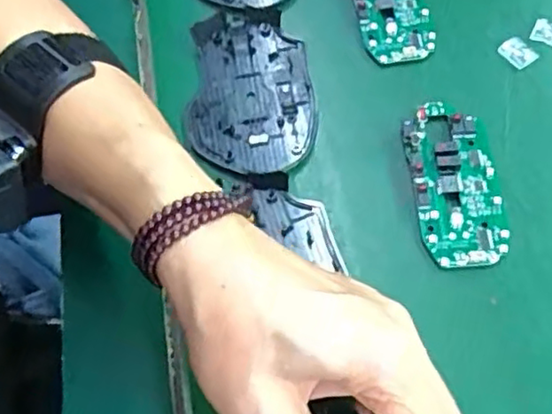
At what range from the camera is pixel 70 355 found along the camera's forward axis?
321mm

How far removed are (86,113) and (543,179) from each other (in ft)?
0.795

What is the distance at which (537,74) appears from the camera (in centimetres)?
38.0

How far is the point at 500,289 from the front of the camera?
327 mm

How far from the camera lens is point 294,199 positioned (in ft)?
1.145

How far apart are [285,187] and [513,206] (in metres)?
0.124

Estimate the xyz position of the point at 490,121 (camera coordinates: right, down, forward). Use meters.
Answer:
(0.123, -0.049, 0.363)

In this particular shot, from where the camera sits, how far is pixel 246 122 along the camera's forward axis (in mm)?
372

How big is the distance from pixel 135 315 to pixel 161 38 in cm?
17.7

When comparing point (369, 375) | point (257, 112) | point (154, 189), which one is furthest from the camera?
point (257, 112)

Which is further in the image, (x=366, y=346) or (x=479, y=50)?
(x=479, y=50)

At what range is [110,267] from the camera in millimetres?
331

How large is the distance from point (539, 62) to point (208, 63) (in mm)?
202

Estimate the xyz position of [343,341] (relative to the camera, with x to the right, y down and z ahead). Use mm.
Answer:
(23, 46, 225)

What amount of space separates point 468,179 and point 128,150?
186mm

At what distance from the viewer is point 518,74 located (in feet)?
1.242

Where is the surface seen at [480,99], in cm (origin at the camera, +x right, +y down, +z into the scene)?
(12.1, -6.4, 37.3)

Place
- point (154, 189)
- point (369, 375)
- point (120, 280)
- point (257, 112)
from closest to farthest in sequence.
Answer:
1. point (369, 375)
2. point (154, 189)
3. point (120, 280)
4. point (257, 112)

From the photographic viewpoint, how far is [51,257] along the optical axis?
1.595 ft

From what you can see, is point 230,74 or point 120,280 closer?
point 120,280

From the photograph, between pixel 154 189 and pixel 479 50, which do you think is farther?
pixel 479 50

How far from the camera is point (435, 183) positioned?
34.4cm
